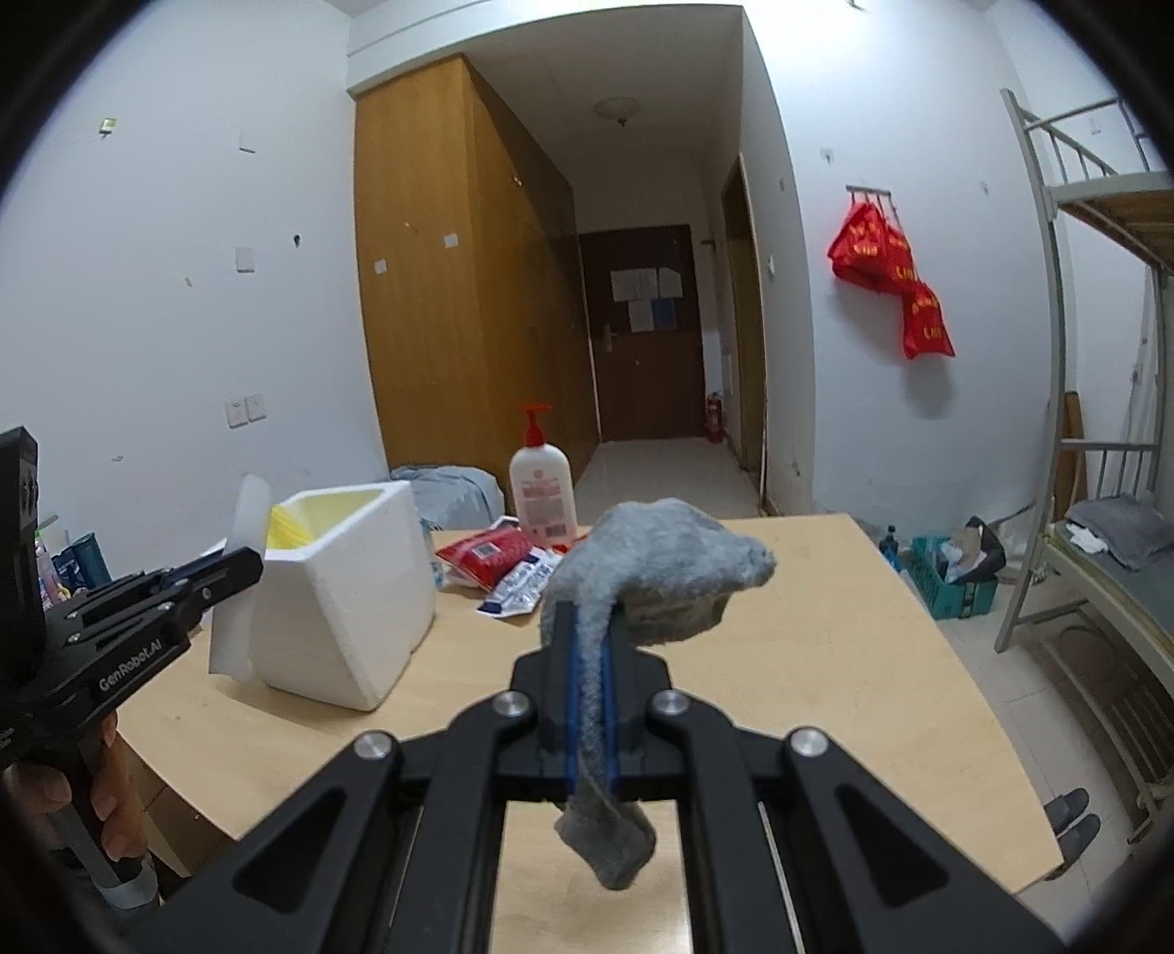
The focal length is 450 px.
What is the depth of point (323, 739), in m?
0.309
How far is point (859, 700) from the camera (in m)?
0.296
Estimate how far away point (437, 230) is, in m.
1.585
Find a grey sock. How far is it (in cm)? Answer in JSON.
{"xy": [660, 565], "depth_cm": 13.3}
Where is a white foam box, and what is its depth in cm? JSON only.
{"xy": [352, 587], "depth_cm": 34.1}
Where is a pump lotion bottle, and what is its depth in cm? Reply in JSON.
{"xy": [541, 487], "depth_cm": 60.2}
